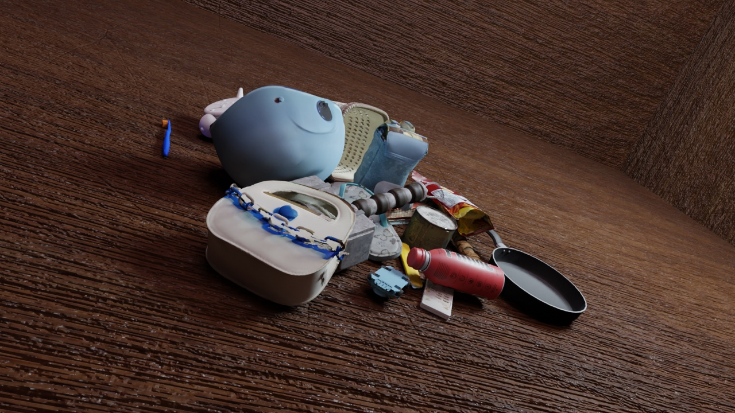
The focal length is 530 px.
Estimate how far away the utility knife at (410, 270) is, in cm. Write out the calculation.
Edges: (402, 242), (420, 288)
Real span across the view ≈ 8.9 cm
Span in pixels = sqrt((420 - 402)^2 + (288 - 242)^2) = 49 px
Depth = focal length * real span / span in pixels = 530 * 8.9 / 49 = 96.3 cm
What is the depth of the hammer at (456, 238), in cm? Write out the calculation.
Edges: (422, 202), (478, 260)
Real span across the view ≈ 17.7 cm
Span in pixels = sqrt((478 - 422)^2 + (260 - 202)^2) = 81 px
Depth = focal length * real span / span in pixels = 530 * 17.7 / 81 = 115.8 cm
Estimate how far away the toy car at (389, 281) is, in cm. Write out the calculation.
Edges: (368, 281), (409, 281)
Real span across the view ≈ 6.7 cm
Span in pixels = 409 - 368 = 41 px
Depth = focal length * real span / span in pixels = 530 * 6.7 / 41 = 86.6 cm
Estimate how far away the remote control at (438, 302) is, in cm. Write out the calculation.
Edges: (422, 294), (452, 306)
Real span across the view ≈ 5.5 cm
Span in pixels = sqrt((452 - 422)^2 + (306 - 294)^2) = 32 px
Depth = focal length * real span / span in pixels = 530 * 5.5 / 32 = 91.1 cm
